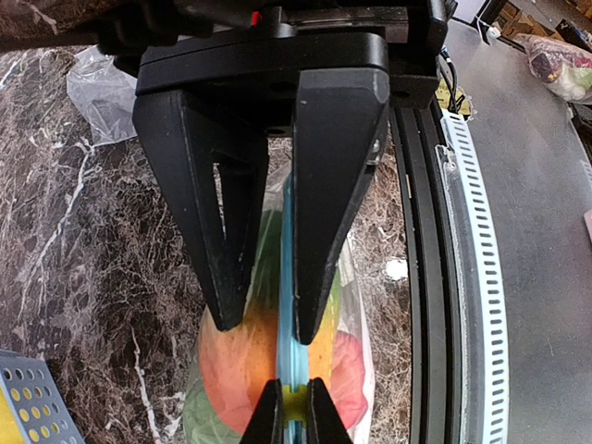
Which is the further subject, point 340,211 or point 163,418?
point 163,418

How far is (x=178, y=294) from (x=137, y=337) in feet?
0.17

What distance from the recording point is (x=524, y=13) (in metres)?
1.92

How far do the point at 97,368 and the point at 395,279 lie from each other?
0.27m

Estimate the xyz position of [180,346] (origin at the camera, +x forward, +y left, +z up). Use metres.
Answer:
(0.231, 0.085, -0.098)

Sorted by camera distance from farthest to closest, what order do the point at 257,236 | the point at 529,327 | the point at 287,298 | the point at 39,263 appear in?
1. the point at 529,327
2. the point at 39,263
3. the point at 257,236
4. the point at 287,298

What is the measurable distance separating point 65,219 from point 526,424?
532 mm

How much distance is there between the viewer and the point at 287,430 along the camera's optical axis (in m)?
0.08

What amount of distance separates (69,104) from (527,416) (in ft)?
2.12

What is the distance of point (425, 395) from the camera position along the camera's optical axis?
0.24 metres

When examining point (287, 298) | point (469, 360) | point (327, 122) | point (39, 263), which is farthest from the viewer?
point (469, 360)

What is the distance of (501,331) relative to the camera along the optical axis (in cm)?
27.3

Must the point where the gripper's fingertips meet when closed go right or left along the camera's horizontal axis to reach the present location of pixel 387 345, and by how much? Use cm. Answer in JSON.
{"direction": "right", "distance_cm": 8.4}

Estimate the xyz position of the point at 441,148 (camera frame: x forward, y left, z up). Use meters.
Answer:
(0.349, -0.187, 0.091)

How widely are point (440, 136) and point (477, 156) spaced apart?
59mm

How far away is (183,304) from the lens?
0.24 metres

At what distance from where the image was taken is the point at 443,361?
25.5 cm

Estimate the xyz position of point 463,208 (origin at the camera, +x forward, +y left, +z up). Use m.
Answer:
(0.323, -0.200, 0.017)

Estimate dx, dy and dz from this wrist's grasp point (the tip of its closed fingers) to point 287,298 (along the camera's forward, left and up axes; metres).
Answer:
(0.006, 0.003, 0.030)

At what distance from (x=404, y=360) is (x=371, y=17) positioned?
26.7cm

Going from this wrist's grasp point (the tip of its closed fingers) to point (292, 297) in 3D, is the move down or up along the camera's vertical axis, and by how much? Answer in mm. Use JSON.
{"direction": "up", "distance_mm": 31}

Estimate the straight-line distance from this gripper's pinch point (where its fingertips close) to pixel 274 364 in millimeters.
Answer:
13

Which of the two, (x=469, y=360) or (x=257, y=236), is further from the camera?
(x=469, y=360)

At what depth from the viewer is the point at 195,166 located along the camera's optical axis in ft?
0.27

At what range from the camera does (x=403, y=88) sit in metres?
0.09

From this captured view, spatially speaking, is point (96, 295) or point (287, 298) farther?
point (96, 295)

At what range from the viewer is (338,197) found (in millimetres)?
76
